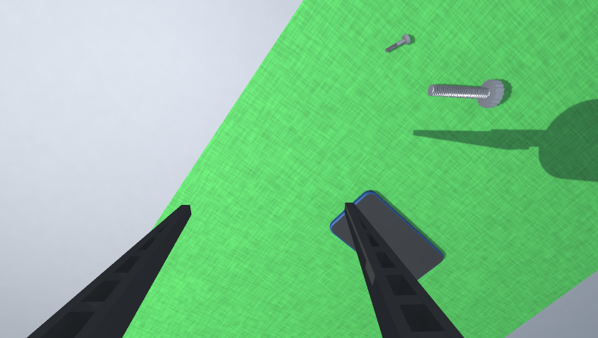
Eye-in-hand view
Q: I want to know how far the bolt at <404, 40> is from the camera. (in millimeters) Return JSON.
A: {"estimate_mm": 283}
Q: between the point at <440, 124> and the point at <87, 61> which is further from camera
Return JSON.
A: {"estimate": "point at <87, 61>"}
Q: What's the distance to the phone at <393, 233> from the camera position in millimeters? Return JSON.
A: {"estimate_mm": 367}
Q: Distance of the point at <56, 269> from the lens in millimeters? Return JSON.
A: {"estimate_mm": 1526}
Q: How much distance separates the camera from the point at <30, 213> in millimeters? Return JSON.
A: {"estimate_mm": 1395}
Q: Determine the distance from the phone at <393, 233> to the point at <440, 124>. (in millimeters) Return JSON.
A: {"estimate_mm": 147}
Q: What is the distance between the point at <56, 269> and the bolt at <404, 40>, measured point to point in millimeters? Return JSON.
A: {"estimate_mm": 2000}
